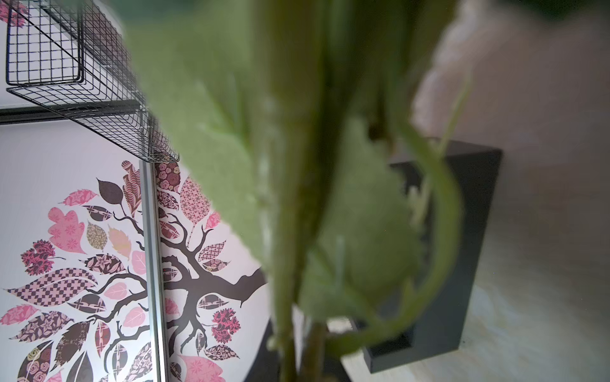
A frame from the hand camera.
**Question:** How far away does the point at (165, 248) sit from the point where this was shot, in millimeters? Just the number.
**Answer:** 628

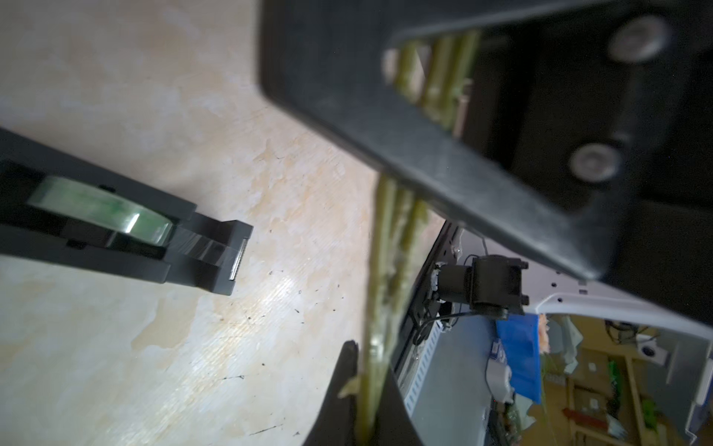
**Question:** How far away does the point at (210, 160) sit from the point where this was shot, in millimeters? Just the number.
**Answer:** 203

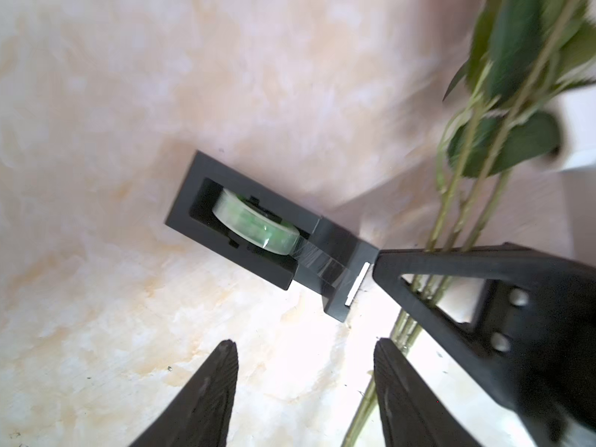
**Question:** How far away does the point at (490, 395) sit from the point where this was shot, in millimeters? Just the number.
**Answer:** 116

